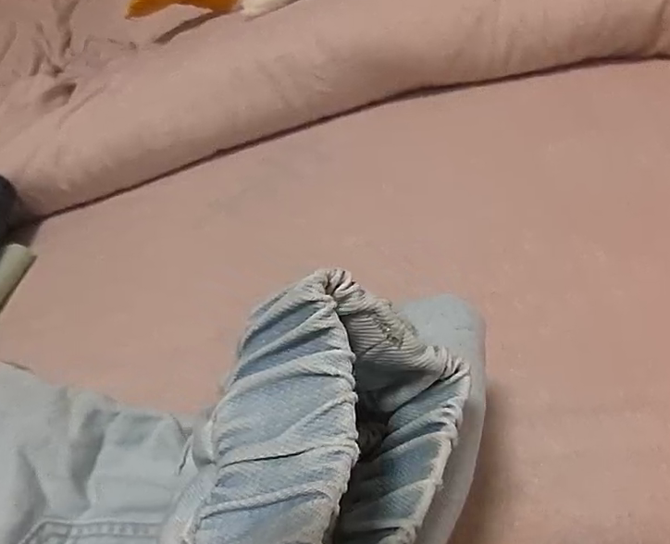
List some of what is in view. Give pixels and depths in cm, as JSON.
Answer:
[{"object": "bunched elastic waistband", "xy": [292, 524], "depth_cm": 8.2}, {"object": "pants", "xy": [52, 487], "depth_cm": 17.0}]

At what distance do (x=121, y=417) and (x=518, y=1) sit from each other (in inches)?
13.51

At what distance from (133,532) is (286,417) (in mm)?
102

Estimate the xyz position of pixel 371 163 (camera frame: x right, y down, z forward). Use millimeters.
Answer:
(21, -62, 323)

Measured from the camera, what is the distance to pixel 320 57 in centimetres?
38.4

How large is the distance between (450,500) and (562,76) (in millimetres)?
309

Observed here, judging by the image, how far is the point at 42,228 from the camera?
459mm

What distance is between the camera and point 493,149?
293 mm

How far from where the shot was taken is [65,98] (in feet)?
1.64

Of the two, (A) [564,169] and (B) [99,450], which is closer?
(B) [99,450]

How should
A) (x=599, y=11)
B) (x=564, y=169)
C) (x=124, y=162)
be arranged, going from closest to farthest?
(x=564, y=169)
(x=599, y=11)
(x=124, y=162)

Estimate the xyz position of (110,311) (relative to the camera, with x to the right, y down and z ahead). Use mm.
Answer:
(-126, 19, 310)

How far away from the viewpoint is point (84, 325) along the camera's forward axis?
12.22 inches

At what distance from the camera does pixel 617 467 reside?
0.15 metres

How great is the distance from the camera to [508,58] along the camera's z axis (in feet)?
1.17

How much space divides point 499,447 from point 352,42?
29.9 cm

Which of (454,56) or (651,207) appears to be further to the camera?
(454,56)

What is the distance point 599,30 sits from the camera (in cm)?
33.6
